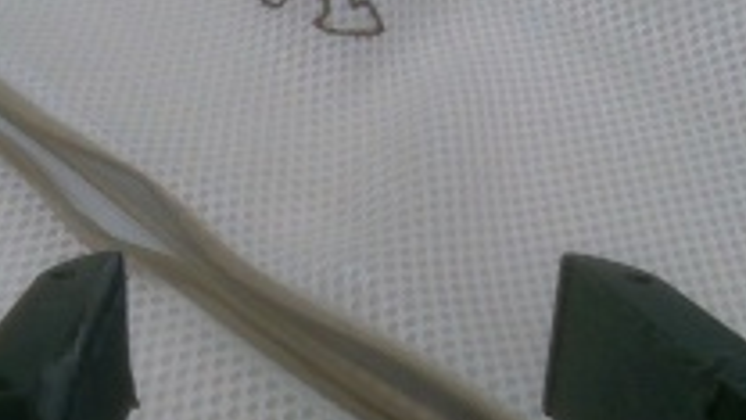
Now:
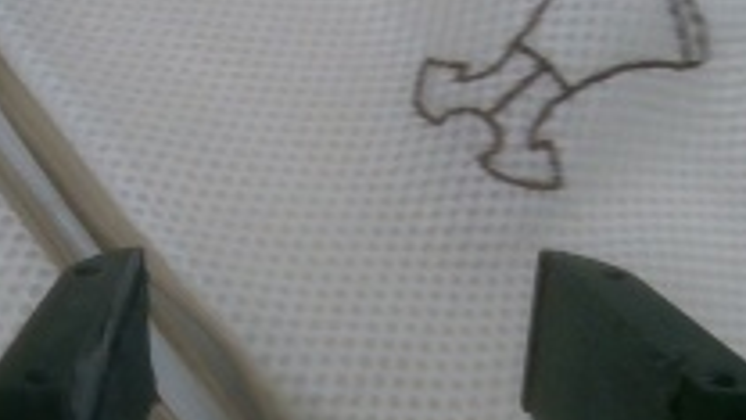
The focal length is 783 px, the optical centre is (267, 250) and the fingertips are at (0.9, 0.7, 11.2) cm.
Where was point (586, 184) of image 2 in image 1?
[404, 27]
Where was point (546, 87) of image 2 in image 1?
out of view
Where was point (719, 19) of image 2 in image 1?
out of view
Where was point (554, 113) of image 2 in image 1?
out of view
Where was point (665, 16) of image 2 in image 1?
out of view
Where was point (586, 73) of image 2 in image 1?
out of view
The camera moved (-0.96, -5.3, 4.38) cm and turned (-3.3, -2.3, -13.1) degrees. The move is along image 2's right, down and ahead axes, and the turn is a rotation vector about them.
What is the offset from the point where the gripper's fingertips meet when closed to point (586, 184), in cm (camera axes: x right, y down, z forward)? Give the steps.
Match in image 1: (404, 27)
Lens distortion: small
With the camera's turn undone = (404, 27) rotated by (3.3, 2.3, 13.1) degrees = (493, 17)
Disparity in y = 17 - 184 = -167 px
Pixels from centre = 17 - 250 = -233 px
Depth = (focal length × move down - pixels from centre × move ahead) / disparity = (783 × (-5.3) - (-233) × 4.38) / (-167) = (-4149.9 - (-1020.54)) / (-167) = -3129.36 / (-167) = 18.7 cm
Right of the camera = (x - centre x) × depth / focal length = (586 - 267) × 18.7 / 783 = 7.6 cm
Down from the camera = (y - centre y) × depth / focal length = (184 - 250) × 18.7 / 783 = -1.6 cm
Offset = (right, down, depth) - fingertips = (7.6, -1.6, 18.7) - (0.9, 0.7, 11.2) = (6.7, -2.3, 7.5) cm
Would closing now pinch that exact spot? no
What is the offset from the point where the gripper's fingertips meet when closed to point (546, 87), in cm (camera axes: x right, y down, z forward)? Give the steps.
Match in image 1: out of view, so can't triangulate
Depth by eye ≈ 19.2 cm
Right of the camera = (x - centre x) × depth / focal length = (546 - 267) × 19.2 / 783 = 6.8 cm
Down from the camera = (y - centre y) × depth / focal length = (87 - 250) × 19.2 / 783 = -4.0 cm
Offset = (right, down, depth) - fingertips = (6.8, -4.0, 19.2) - (0.9, 0.7, 11.2) = (5.9, -4.7, 8.0) cm
Would closing now pinch that exact spot? no
